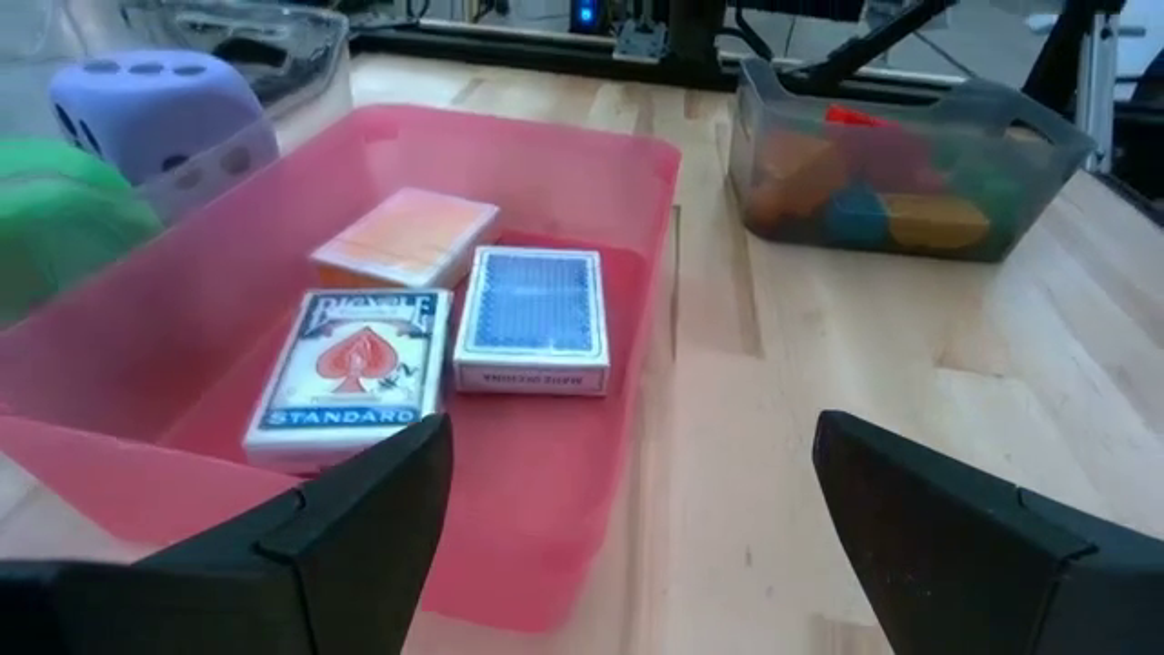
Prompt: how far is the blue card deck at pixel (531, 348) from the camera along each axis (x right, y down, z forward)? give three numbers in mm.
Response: [-24, 6, 254]

